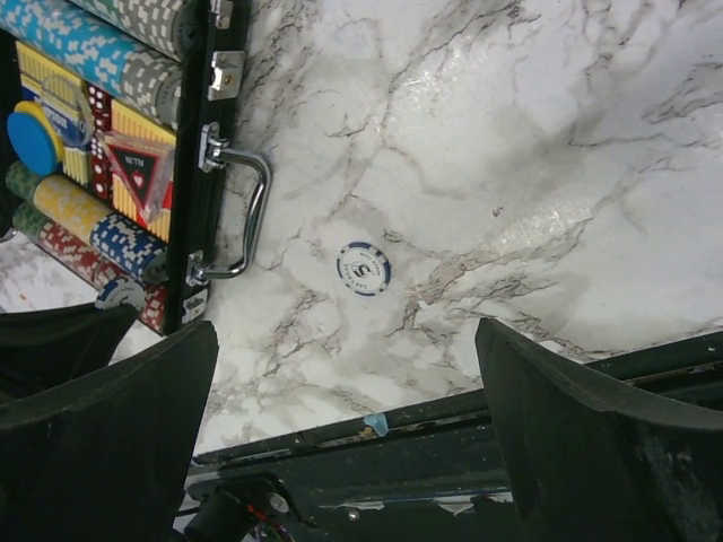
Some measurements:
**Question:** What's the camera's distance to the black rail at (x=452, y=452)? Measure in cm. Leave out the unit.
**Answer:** 35.0

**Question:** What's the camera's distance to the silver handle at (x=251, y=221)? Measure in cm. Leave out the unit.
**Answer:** 32.1

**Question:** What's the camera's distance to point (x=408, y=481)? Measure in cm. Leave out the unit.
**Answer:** 39.1

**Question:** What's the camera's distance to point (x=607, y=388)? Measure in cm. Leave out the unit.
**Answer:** 8.6

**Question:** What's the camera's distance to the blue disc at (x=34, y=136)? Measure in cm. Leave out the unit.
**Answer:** 34.8

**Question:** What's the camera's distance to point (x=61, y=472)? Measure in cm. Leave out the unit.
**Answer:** 7.5

